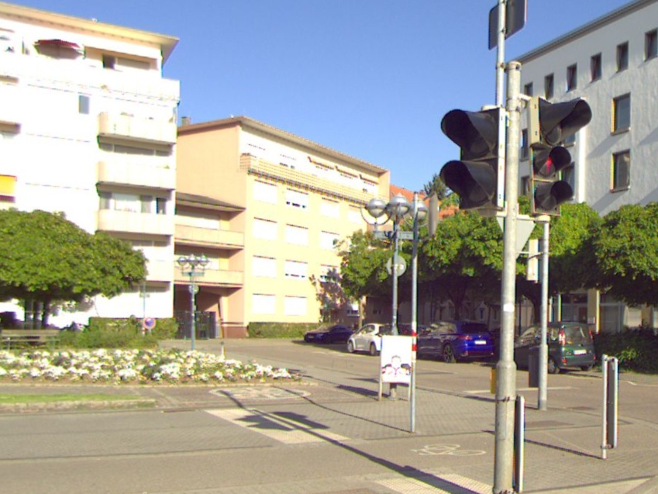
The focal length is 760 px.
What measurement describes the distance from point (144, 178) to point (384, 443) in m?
41.9

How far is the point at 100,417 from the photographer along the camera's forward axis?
38.4ft

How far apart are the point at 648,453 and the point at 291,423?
5.07 metres

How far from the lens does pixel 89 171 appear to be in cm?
4933

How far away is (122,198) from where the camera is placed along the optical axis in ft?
164

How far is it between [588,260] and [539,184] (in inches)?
850

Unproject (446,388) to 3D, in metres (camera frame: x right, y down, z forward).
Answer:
(2.65, 3.06, 16.82)

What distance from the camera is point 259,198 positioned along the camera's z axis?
60.4 m

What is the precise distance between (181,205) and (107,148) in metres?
8.51

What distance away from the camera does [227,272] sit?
5769 centimetres

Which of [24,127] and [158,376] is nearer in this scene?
[158,376]

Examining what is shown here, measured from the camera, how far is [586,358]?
25189mm

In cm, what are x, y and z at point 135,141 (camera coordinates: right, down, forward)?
(-1170, -614, 5049)

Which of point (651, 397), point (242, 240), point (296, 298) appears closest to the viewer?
point (651, 397)

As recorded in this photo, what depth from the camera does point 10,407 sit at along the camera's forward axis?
13.0 metres

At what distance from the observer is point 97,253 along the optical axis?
1306 inches

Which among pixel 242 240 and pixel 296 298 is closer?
pixel 242 240

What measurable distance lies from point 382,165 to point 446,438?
67.1 meters

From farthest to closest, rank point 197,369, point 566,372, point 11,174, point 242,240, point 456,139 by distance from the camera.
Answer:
point 242,240
point 11,174
point 566,372
point 197,369
point 456,139

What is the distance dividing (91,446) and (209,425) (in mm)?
2177

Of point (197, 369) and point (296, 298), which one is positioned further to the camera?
point (296, 298)

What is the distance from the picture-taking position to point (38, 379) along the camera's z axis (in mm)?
16381

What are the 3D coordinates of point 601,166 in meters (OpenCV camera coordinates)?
(15.03, -4.34, 41.01)
